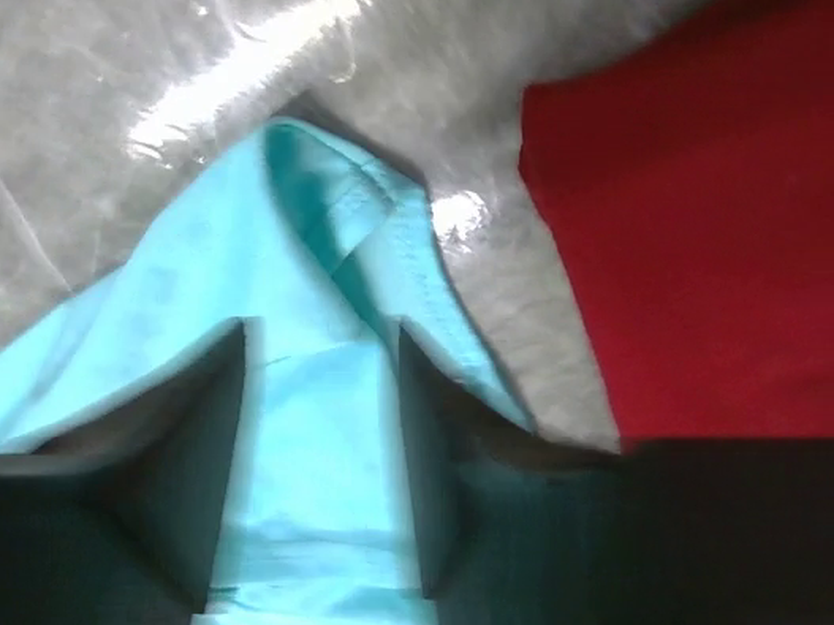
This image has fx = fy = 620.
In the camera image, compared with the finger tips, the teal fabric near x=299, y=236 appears higher.
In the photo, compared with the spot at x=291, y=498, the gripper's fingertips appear higher.
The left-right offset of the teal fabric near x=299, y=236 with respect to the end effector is 0.8 cm left.
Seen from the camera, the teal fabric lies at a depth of 19.6 cm.
